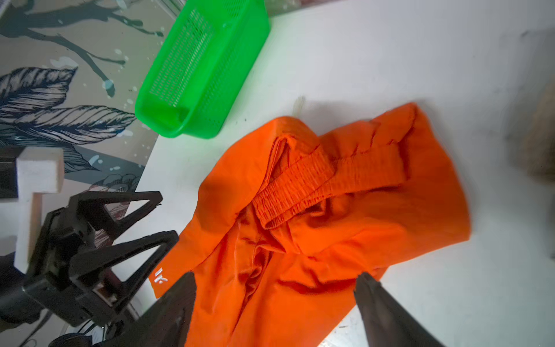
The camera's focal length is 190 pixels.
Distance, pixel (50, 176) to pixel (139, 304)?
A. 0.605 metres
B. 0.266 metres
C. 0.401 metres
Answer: C
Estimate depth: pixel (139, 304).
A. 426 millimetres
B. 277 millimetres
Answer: A
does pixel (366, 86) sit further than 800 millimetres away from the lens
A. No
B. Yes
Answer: A
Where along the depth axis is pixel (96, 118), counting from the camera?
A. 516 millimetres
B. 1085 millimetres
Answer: A
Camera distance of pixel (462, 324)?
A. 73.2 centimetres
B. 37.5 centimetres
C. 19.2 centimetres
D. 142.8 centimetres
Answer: C
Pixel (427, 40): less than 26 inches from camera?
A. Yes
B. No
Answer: A
